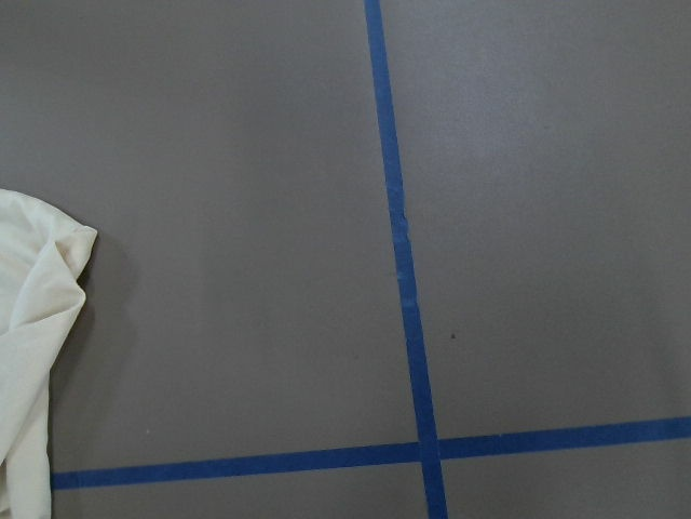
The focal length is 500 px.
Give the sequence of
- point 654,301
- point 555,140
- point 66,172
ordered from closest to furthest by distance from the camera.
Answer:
point 654,301, point 555,140, point 66,172

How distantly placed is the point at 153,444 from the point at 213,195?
155 millimetres

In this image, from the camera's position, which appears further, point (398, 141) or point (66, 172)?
point (66, 172)

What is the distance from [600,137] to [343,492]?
24.0 centimetres

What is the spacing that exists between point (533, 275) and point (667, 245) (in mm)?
69

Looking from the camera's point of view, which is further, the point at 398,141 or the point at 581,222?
the point at 398,141

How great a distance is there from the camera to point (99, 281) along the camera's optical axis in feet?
1.064

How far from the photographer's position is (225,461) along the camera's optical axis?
28.4 centimetres

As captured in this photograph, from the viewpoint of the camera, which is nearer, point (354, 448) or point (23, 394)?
point (354, 448)

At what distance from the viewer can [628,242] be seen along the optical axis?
264 mm

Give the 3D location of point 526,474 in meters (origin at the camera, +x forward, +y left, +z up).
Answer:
(0.252, -0.091, -0.109)

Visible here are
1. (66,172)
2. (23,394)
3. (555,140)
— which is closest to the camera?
(555,140)

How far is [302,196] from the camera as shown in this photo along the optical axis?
30.7 centimetres

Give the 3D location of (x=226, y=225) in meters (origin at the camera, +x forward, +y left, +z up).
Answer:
(0.314, 0.076, 0.020)

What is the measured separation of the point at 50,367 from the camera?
309mm

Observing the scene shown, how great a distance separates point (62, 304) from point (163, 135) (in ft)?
0.418

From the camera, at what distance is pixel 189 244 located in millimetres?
316

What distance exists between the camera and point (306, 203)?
305 mm

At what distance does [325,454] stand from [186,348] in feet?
0.343

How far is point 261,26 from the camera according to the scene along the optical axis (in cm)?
33.8

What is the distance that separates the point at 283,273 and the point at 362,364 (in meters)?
0.072

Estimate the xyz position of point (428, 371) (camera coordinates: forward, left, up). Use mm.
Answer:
(271, -44, -62)

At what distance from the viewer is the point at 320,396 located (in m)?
0.280
